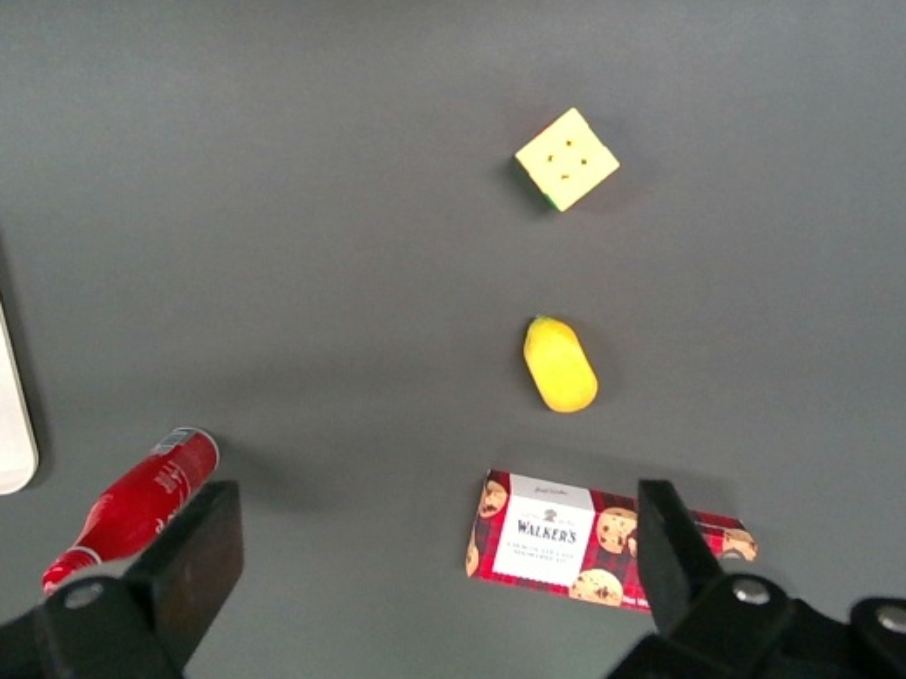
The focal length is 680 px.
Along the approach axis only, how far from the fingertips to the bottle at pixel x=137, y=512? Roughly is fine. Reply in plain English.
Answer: Along the gripper's pointing direction, the bottle at pixel x=137, y=512 lies ahead of the fingertips by 31 centimetres.
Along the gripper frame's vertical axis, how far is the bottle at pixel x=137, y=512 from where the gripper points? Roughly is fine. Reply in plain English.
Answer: The up/down offset of the bottle at pixel x=137, y=512 from the tool axis, in the gripper's own frame, is 17 centimetres down.
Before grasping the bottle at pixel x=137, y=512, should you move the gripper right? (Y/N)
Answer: N
